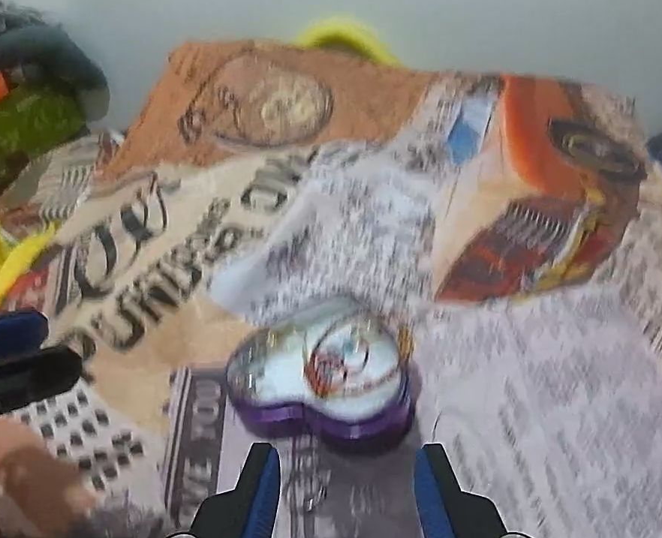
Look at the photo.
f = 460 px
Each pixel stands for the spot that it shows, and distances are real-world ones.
Point x=28, y=380 lies at a distance from point x=66, y=473 of about 107 mm.
Point x=25, y=331 lies at a distance from point x=656, y=123 of about 1639 mm.
Point x=311, y=93 lies at a distance from point x=94, y=293 of about 404 mm.
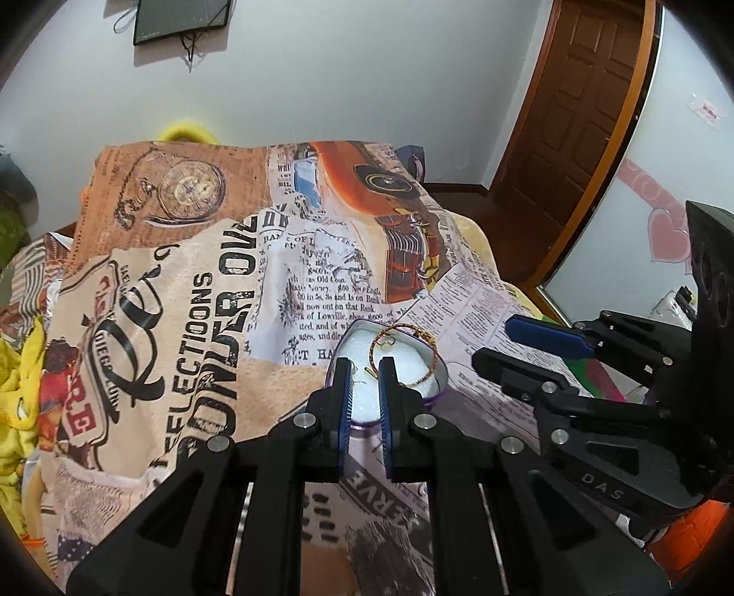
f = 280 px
Point x=363, y=305 lies at a distance from point x=167, y=389 of about 209 mm.
Point x=188, y=330 lies at a distance from point x=519, y=157 of about 2162 mm.
Point x=497, y=317 lies at a distance from point x=427, y=396 of about 164 mm.
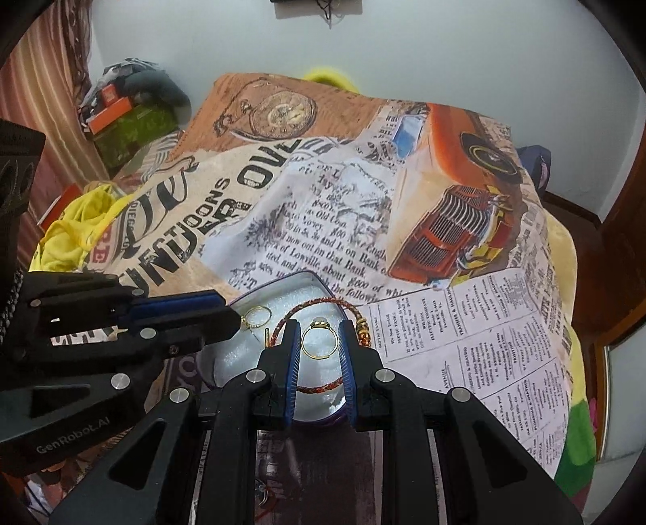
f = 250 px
Point x=416, y=358 lies at a distance from point x=231, y=313 of about 119 mm.
Point x=178, y=304 lies at a distance from point x=334, y=228 of about 142 mm.
Point x=276, y=476 lies at a distance from point x=121, y=286 of about 137 mm.
